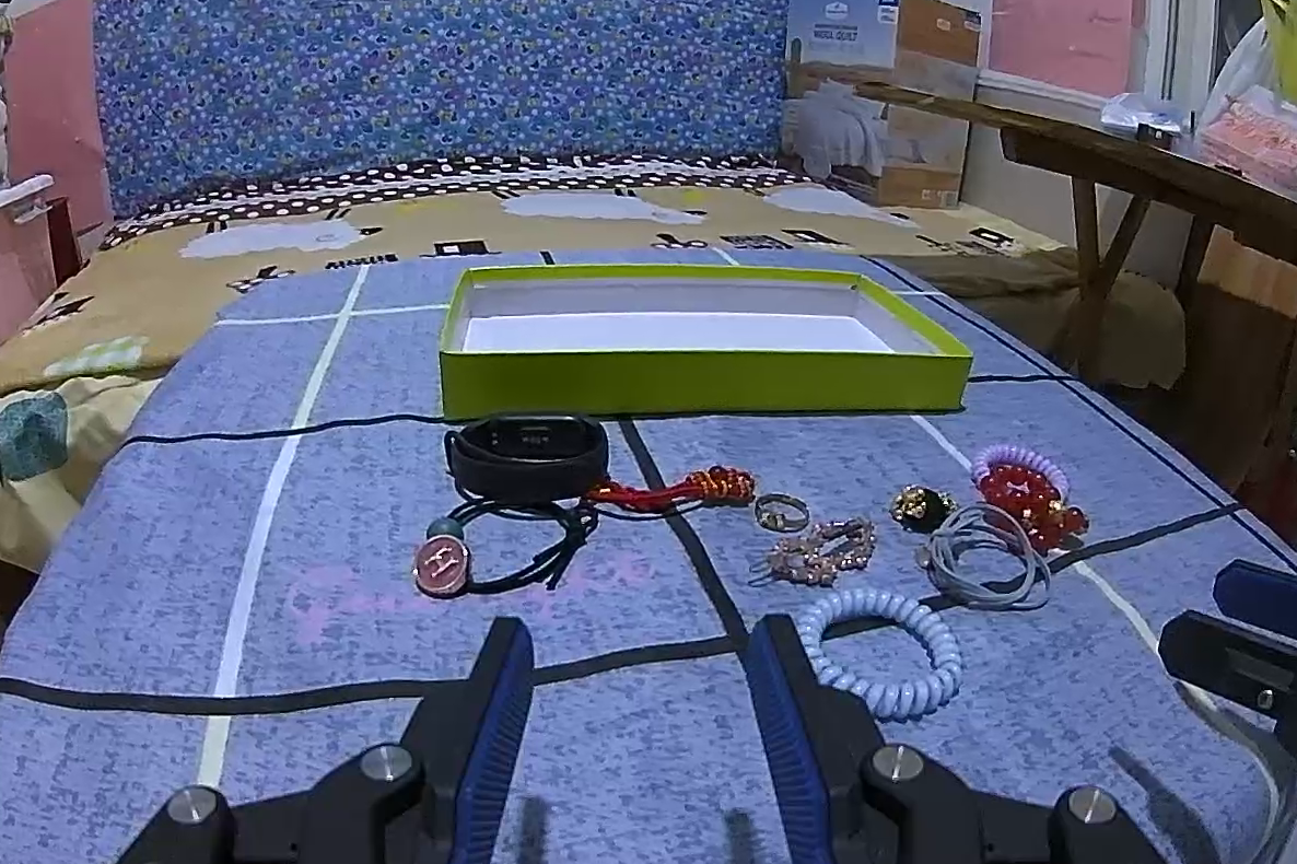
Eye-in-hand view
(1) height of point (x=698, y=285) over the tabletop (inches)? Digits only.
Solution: 0.7
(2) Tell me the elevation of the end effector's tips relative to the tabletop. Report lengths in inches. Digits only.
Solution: 2.0
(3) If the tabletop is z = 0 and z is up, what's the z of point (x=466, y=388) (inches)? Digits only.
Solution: 0.6
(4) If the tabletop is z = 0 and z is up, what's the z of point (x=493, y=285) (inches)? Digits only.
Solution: 0.7
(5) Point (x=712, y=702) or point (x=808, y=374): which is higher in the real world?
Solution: point (x=808, y=374)
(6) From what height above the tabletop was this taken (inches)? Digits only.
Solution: 5.9
